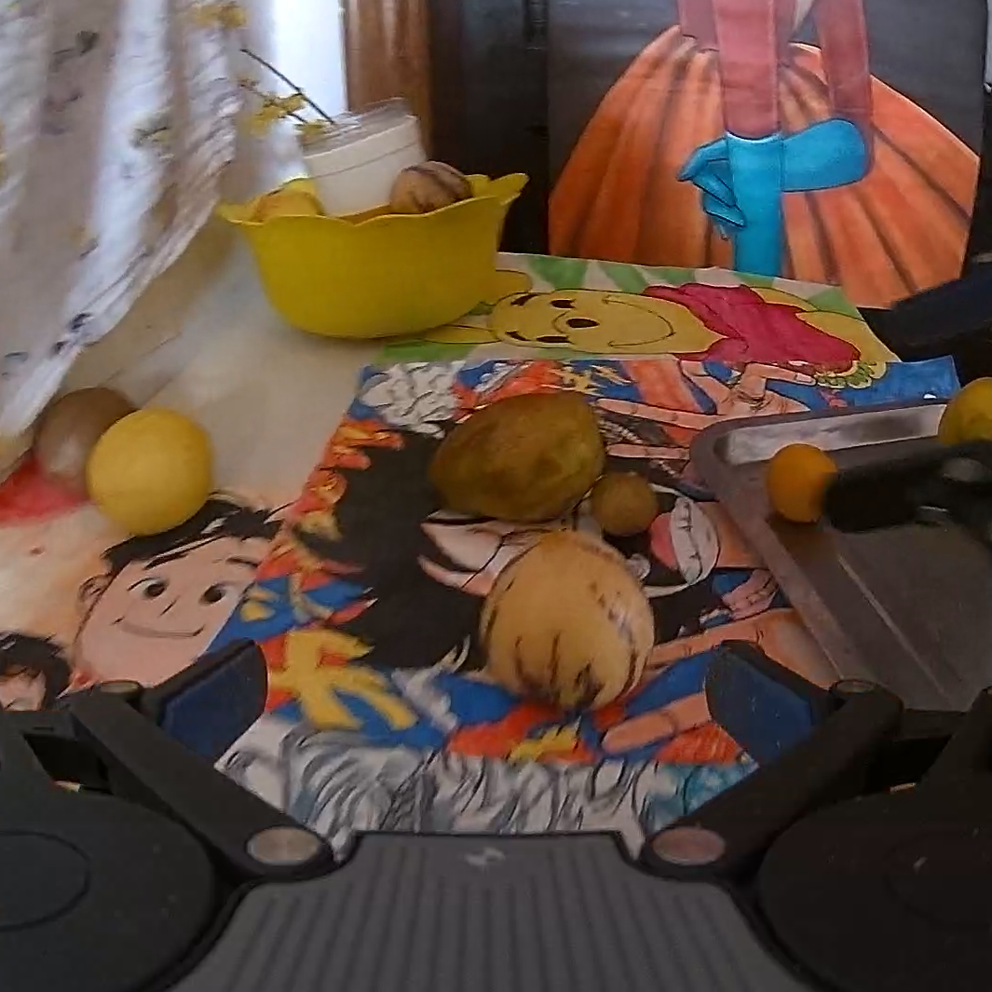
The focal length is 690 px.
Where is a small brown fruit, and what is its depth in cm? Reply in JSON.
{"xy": [431, 186], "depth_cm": 39.0}
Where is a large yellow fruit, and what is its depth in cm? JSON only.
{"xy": [152, 464], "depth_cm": 26.8}
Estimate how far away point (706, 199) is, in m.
0.772
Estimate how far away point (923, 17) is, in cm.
59.9
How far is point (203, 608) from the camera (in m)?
0.245
